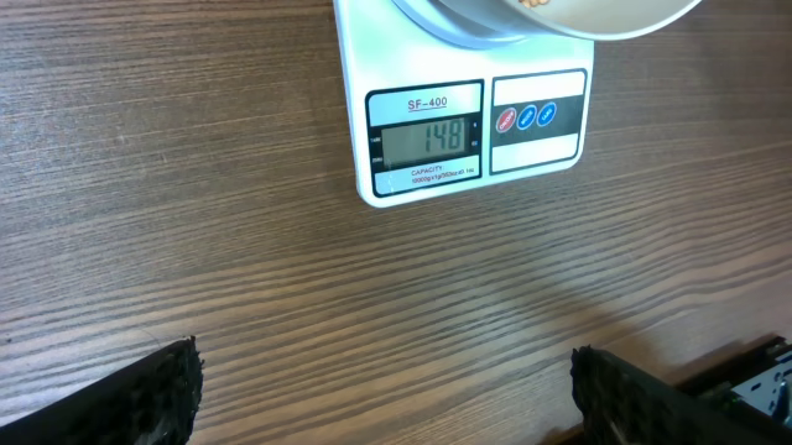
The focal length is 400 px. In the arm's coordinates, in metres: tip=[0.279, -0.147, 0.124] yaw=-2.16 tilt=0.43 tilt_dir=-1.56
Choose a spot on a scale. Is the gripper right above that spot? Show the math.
Scale: pixel (468, 93)
Spot straight below the gripper: (307, 232)
Gap right in the image ~ 0.083 m
Gap up in the image ~ 0.075 m
Image right, in the arm's axes = (cos(yaw), sin(yaw)) = (cos(-2.16), sin(-2.16)) = (-0.556, -0.831)
Image up, in the arm's axes = (-sin(yaw), cos(yaw)) = (0.831, -0.556)
Move = gap right * image right + gap up * image up = 0.083 * (-0.556, -0.831) + 0.075 * (0.831, -0.556) = (0.016, -0.111) m
Target = tip + move = (0.279, -0.147) + (0.016, -0.111) = (0.295, -0.258) m
Distance to move = sqrt(0.016**2 + (-0.111)**2) = 0.112 m
Lined up (within 0.02 m)? 0.112 >= 0.02, so no
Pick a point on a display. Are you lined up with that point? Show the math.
Display: pixel (425, 141)
Spot straight below the gripper: (307, 232)
Gap right in the image ~ 0.060 m
Gap up in the image ~ 0.050 m
Image right, in the arm's axes = (cos(yaw), sin(yaw)) = (cos(-2.16), sin(-2.16)) = (-0.556, -0.831)
Image up, in the arm's axes = (-sin(yaw), cos(yaw)) = (0.831, -0.556)
Move = gap right * image right + gap up * image up = 0.060 * (-0.556, -0.831) + 0.050 * (0.831, -0.556) = (0.008, -0.078) m
Target = tip + move = (0.279, -0.147) + (0.008, -0.078) = (0.287, -0.225) m
Distance to move = sqrt(0.008**2 + (-0.078)**2) = 0.078 m
Lined up (within 0.02 m)? 0.078 >= 0.02, so no
